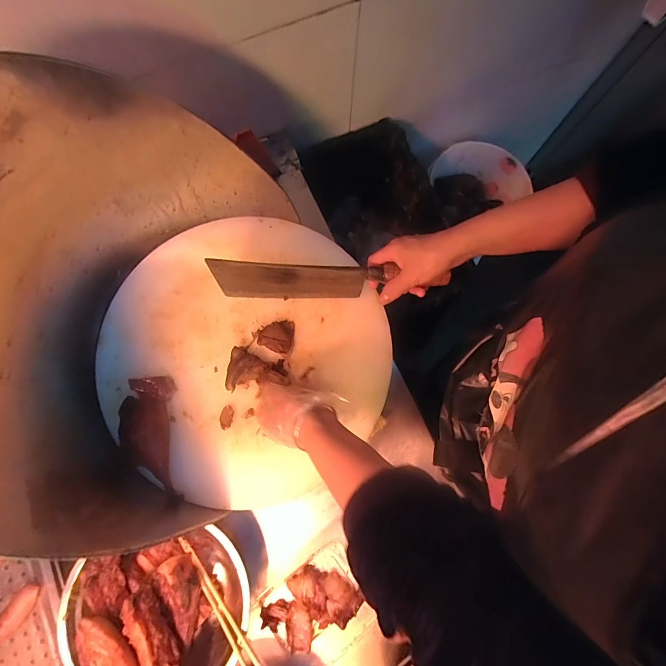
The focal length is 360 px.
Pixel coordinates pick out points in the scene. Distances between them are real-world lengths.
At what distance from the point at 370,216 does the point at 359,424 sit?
0.603 meters

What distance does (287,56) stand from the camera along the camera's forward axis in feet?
1.765

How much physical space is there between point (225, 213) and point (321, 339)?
243 mm

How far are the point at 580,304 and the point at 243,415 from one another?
16.29 inches

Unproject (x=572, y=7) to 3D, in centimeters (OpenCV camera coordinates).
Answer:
(55.3, -75.3, 83.1)

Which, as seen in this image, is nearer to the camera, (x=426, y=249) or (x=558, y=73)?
(x=426, y=249)

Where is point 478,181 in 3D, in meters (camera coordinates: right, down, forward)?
(0.433, -0.450, 1.068)

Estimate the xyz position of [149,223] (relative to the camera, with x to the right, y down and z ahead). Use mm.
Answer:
(-262, -156, 512)

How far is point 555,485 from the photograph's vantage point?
7.57 inches

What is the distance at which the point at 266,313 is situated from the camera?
1.748ft

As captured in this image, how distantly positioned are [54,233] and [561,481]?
1.775ft

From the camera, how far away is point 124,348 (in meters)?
0.510

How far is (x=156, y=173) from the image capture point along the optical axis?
1.403ft

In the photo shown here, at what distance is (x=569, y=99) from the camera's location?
115.0cm

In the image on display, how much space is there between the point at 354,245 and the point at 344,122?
27.1cm

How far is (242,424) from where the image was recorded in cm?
49.6

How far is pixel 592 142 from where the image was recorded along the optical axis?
4.336 feet

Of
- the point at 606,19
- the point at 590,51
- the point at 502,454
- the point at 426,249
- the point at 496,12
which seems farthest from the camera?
the point at 590,51

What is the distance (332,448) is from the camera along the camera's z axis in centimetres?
35.7

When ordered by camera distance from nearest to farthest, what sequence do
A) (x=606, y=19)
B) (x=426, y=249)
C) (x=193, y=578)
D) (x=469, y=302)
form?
(x=426, y=249) < (x=193, y=578) < (x=469, y=302) < (x=606, y=19)

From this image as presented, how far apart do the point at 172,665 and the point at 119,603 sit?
0.321 feet

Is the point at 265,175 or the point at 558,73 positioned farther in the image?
the point at 558,73

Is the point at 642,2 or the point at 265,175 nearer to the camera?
the point at 265,175
